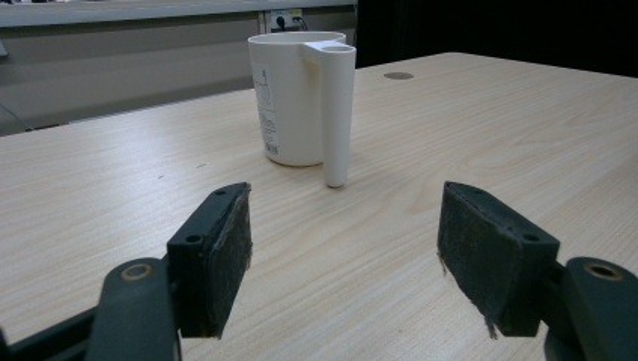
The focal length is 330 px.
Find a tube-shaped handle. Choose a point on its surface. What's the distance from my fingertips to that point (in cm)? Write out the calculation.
Where the fingertips would meet: at (346, 202), depth: about 11.4 cm
Tube-shaped handle: at (337, 115), depth: about 20.8 cm
Forward = object depth - fingertip depth = 20.8 - 11.4 = 9.4 cm
Right of the fingertips: about 0.2 cm
Down from the fingertips: about -4.9 cm
Distance = sqrt(forward^2 + right^2 + down^2) = sqrt(9.4^2 + 0.2^2 + (-4.9)^2) = 10.6 cm
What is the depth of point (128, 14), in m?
1.217
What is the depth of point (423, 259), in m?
0.178
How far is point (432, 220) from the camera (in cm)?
20.7
